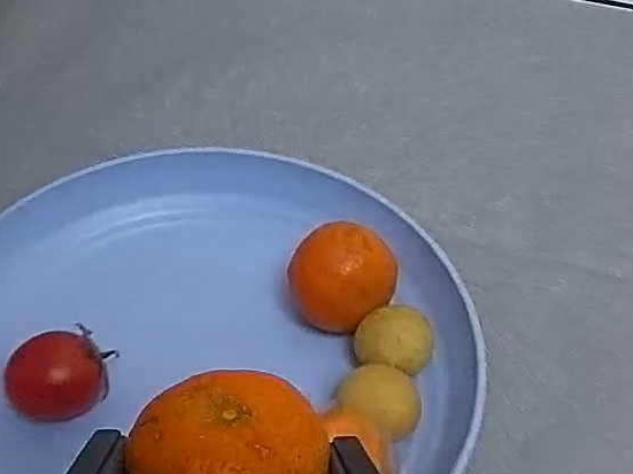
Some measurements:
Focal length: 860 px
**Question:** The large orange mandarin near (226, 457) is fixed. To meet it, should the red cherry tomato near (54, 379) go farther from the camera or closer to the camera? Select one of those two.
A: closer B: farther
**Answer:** A: closer

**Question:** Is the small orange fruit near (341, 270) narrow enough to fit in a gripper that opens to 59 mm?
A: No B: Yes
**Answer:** B: Yes

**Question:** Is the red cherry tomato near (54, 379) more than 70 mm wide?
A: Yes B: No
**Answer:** B: No

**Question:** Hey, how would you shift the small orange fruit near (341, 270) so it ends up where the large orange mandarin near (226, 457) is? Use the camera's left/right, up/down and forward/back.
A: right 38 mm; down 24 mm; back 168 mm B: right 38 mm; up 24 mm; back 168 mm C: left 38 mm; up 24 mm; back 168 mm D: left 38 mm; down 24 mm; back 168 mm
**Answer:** D: left 38 mm; down 24 mm; back 168 mm

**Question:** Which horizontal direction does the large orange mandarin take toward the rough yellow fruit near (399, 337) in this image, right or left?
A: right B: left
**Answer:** A: right

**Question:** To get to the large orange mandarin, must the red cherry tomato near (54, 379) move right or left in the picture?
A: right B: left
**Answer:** A: right

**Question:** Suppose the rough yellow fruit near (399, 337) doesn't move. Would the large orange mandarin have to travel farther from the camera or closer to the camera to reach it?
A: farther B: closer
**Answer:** A: farther

